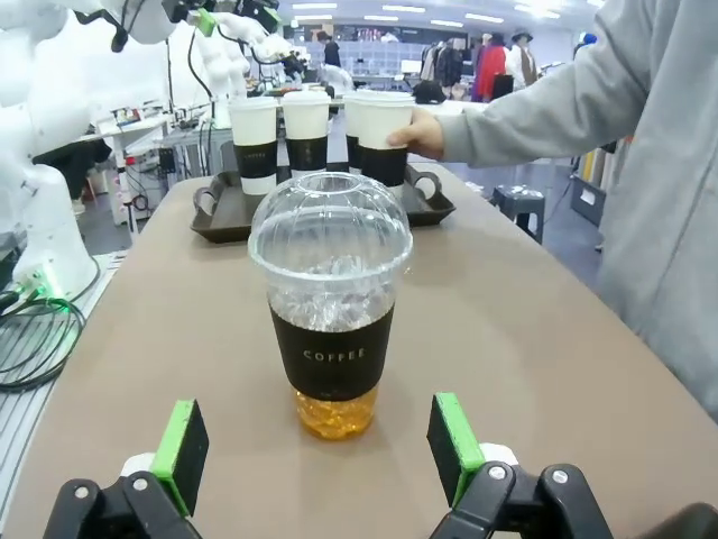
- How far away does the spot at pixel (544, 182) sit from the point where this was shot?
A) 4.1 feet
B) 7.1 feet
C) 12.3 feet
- C
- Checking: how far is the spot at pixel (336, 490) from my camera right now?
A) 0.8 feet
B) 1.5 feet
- A
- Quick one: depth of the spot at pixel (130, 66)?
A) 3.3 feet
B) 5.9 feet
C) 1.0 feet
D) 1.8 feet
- B
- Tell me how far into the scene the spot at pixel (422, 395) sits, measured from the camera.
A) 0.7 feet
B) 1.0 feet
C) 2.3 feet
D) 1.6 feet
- B
